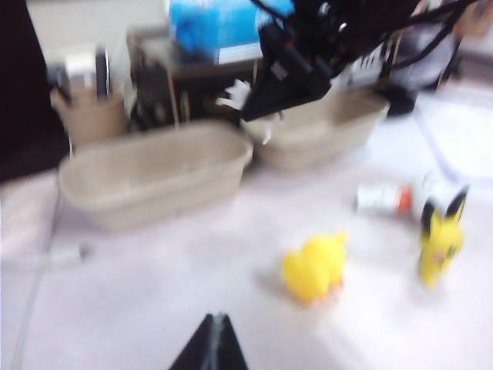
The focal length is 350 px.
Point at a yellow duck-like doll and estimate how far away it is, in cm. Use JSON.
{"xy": [312, 270], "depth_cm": 24.5}
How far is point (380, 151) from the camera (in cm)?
44.9
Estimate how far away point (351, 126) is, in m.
0.402
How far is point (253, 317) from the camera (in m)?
0.253
